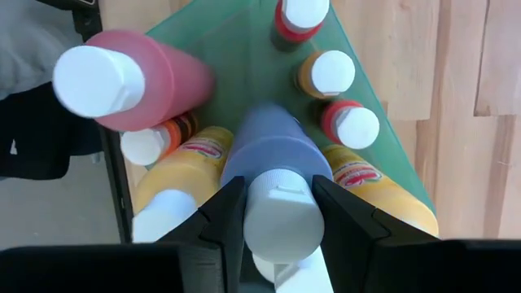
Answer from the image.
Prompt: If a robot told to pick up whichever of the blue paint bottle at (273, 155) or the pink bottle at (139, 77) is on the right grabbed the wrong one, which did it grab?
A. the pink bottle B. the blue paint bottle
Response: A.

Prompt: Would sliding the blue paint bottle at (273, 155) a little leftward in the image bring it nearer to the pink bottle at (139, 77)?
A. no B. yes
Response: B.

